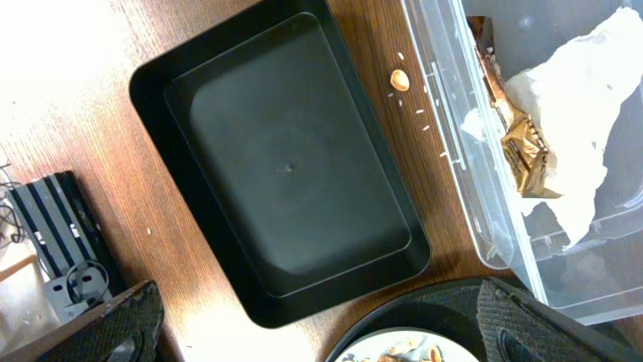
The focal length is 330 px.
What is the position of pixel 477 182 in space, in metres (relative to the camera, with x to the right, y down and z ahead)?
(0.147, 0.001, 0.309)

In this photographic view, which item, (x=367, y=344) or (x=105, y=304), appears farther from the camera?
(x=367, y=344)

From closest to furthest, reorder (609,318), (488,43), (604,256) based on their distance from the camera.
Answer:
(609,318) → (488,43) → (604,256)

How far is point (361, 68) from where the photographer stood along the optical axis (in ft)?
0.99

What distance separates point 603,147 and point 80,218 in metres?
0.50

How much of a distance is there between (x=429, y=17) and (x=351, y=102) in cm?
9.7

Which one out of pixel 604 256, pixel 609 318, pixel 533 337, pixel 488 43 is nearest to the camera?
pixel 533 337

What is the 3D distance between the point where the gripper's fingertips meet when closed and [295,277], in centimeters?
26.4

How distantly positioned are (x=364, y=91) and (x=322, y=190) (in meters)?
0.10

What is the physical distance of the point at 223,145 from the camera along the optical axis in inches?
12.74

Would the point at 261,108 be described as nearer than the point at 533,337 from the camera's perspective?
No

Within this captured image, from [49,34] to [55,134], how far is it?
0.10 metres

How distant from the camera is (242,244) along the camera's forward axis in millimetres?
344

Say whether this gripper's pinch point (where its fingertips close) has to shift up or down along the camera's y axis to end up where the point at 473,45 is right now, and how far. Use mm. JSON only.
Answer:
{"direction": "up", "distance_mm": 117}

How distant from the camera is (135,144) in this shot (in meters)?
0.33

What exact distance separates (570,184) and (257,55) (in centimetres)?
29.9

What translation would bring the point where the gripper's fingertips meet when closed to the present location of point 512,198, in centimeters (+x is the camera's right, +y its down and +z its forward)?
(13.2, -2.2, 12.8)

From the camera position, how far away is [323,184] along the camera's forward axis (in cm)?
32.6

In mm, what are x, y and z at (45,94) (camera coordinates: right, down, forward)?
(-280, -89, 326)

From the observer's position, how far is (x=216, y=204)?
334mm

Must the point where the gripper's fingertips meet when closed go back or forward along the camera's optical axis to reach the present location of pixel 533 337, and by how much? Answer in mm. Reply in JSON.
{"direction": "back", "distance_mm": 24}

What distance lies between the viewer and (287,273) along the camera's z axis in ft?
1.14

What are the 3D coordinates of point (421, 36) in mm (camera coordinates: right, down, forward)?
(89, -130, 292)

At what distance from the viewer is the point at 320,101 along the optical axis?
1.018 ft

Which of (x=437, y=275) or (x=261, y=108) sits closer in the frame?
(x=261, y=108)

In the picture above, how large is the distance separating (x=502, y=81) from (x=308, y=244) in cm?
24.1

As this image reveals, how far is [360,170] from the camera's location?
322mm
